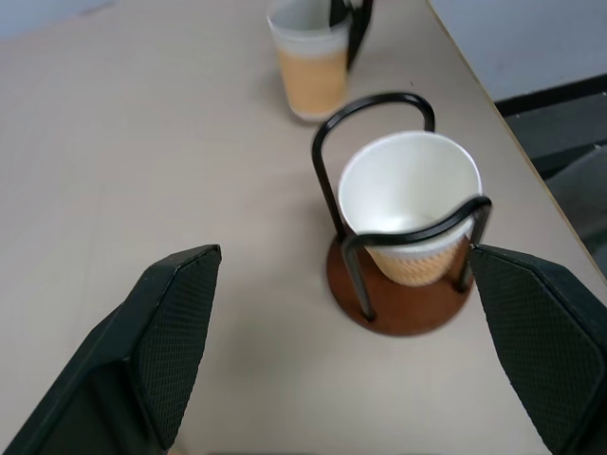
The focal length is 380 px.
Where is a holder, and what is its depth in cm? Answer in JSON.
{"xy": [386, 307], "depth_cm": 26.6}
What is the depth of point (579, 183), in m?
0.405
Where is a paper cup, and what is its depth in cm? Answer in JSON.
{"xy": [313, 47], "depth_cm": 30.0}
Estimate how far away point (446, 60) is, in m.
0.387
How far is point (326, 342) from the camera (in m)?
0.268
